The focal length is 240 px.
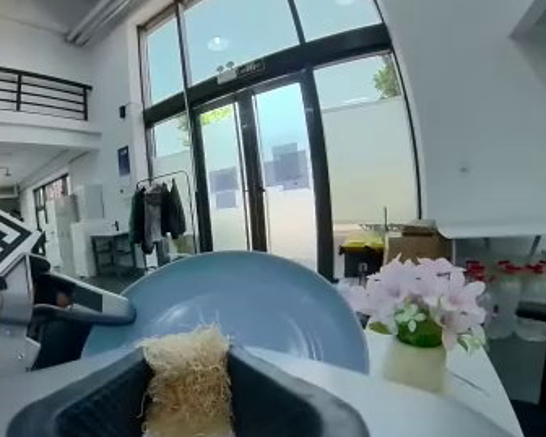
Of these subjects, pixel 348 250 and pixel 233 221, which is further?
pixel 233 221

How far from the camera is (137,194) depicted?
2.976 meters

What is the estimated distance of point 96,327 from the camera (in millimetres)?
187

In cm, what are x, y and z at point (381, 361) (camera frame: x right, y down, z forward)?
(20.7, 24.8, 41.6)

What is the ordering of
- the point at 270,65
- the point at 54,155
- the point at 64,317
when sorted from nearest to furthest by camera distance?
1. the point at 64,317
2. the point at 270,65
3. the point at 54,155

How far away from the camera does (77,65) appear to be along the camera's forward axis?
311.9cm

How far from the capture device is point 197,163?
10.228ft

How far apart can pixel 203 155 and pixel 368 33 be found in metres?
2.408

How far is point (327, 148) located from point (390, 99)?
32.07 inches

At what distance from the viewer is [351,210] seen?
263.3cm

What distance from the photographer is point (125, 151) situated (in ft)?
10.655

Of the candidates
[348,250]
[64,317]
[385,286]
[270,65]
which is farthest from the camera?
[270,65]

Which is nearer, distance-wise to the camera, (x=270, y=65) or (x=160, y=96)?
(x=270, y=65)

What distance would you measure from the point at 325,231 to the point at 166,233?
194.2cm

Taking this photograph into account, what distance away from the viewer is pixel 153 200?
2.954 m

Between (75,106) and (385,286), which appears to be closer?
(385,286)

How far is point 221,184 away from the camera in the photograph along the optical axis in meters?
3.103

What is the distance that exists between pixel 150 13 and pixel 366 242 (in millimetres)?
4588

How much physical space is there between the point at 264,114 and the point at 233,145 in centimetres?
53.1

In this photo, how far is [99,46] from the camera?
3.218m

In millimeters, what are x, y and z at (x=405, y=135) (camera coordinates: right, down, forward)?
(1328, -789, 2393)

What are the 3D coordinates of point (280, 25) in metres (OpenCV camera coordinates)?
(0.238, -2.318, 2.630)

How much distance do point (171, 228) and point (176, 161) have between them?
40.55 inches
